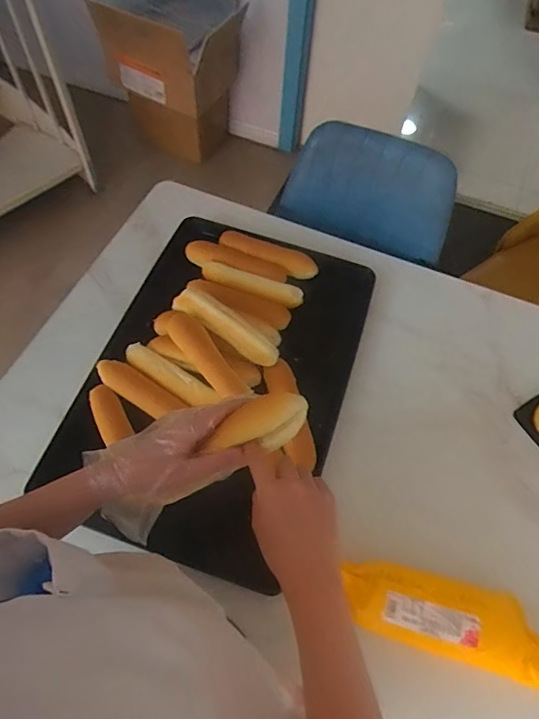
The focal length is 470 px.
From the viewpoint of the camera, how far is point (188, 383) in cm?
74.7

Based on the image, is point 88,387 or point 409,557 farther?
point 88,387

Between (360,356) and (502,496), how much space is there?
1.015 ft

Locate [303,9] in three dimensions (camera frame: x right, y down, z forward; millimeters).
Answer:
(88, -914, 1236)

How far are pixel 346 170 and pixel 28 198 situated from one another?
1.14 metres

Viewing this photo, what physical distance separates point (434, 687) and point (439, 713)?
0.096 ft

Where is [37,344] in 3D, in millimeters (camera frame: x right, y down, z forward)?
(-385, -25, 784)

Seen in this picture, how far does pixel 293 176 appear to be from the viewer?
0.92 m

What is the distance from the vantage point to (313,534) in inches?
15.32

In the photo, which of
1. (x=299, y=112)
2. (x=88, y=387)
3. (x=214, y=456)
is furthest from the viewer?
(x=299, y=112)

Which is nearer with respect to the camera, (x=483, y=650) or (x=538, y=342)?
(x=483, y=650)

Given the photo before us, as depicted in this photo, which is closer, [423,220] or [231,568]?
[231,568]

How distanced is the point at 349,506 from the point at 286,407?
1.051 feet

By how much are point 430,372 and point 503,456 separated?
17.7 cm

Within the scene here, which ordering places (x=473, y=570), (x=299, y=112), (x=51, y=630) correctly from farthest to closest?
(x=299, y=112) → (x=473, y=570) → (x=51, y=630)

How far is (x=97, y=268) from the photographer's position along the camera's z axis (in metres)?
0.85

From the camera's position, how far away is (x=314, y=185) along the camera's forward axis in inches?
36.12

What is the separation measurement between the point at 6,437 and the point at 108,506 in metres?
0.42

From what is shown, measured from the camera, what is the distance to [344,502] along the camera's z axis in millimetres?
684

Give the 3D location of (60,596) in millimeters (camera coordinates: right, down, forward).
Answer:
(-127, 144, 288)

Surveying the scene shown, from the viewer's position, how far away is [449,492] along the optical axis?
738 mm

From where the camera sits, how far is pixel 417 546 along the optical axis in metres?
0.67

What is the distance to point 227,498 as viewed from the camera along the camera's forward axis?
61.2 centimetres
